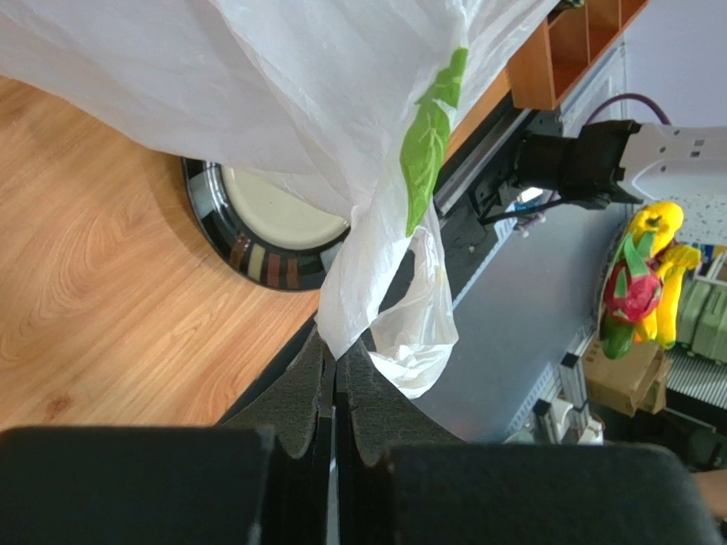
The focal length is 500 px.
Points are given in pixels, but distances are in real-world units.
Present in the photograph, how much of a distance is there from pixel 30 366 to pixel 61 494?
0.32 m

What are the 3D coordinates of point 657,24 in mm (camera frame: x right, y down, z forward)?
(414, -351, 724)

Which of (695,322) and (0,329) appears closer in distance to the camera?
(0,329)

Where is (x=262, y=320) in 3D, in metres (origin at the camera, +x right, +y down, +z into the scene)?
(-0.084, 0.040, 0.411)

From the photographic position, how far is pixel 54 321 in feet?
0.96

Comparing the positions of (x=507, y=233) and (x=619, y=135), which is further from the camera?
(x=507, y=233)

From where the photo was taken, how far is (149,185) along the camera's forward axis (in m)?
0.31

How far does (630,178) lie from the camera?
0.49 metres

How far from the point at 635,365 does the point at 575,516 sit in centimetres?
351.8

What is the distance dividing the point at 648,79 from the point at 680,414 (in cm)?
380.8

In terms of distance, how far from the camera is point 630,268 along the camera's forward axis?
2.857 feet

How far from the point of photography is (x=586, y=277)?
90.8 centimetres

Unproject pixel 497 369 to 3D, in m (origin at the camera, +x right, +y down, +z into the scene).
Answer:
(0.197, 0.143, 0.748)

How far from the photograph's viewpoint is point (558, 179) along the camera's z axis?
1.863 feet

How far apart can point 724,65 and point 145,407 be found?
85.0cm

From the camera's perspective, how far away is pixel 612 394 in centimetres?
310.9

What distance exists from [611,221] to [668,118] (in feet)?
0.62

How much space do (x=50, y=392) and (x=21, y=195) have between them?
0.12 m

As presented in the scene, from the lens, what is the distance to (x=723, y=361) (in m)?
3.66

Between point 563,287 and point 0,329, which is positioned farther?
point 563,287

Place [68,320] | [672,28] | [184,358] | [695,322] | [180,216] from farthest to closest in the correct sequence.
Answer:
[695,322]
[672,28]
[184,358]
[180,216]
[68,320]

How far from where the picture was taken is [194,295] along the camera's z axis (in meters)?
0.36

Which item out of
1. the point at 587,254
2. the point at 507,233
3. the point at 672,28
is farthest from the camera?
the point at 587,254
